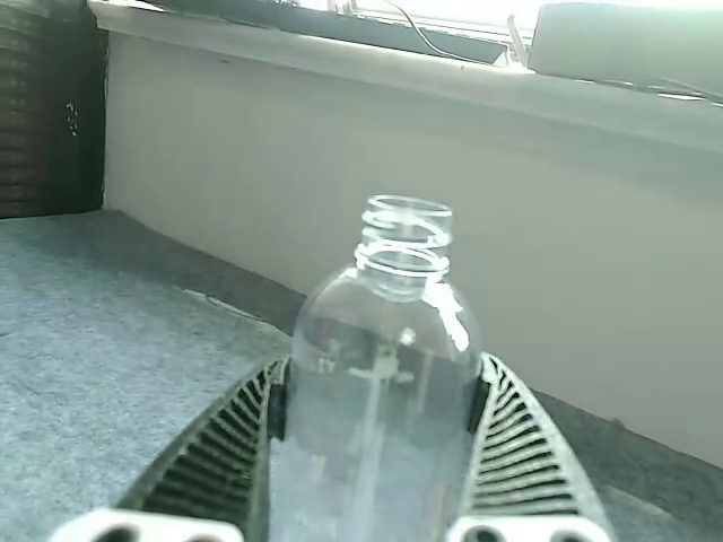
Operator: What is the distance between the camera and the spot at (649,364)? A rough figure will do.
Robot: 43 centimetres
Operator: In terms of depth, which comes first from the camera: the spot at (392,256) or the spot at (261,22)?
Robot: the spot at (392,256)
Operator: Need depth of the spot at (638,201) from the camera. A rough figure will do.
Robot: 41 centimetres
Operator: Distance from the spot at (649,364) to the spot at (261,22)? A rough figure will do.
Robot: 49 centimetres
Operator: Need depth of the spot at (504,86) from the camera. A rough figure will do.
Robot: 41 centimetres
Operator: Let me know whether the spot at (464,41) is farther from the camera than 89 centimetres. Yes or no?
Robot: no
